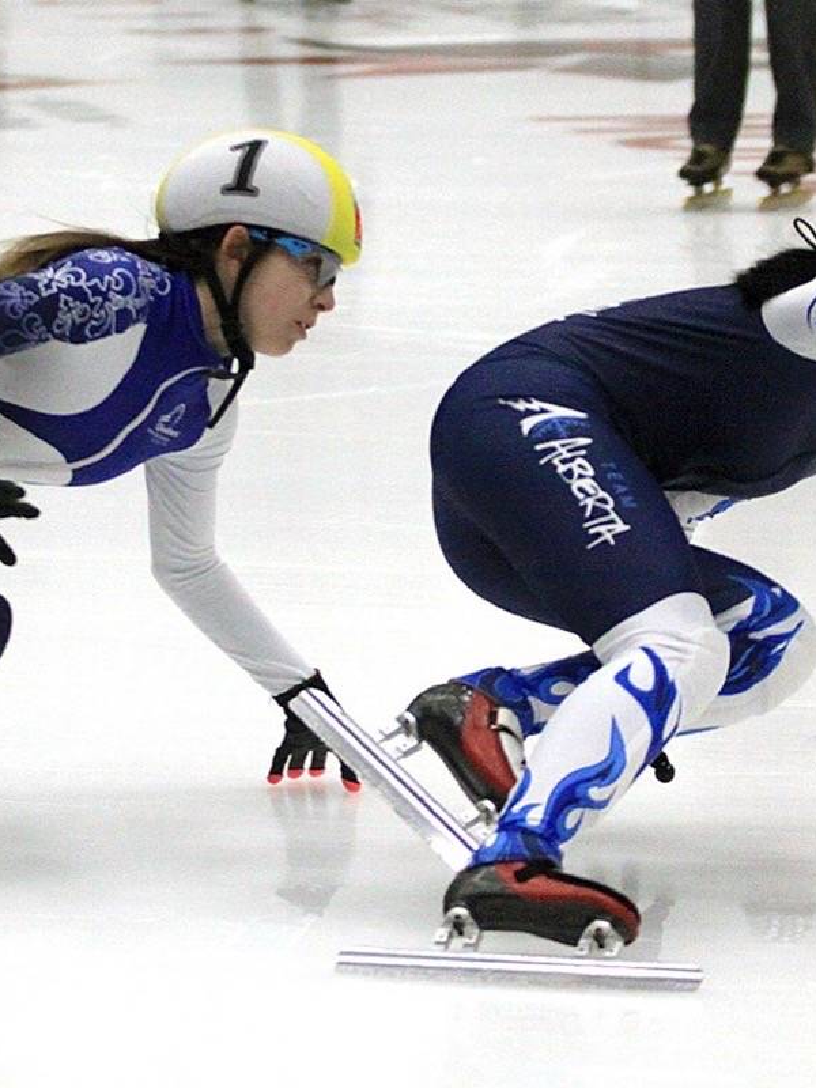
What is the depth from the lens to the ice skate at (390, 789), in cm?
721.9
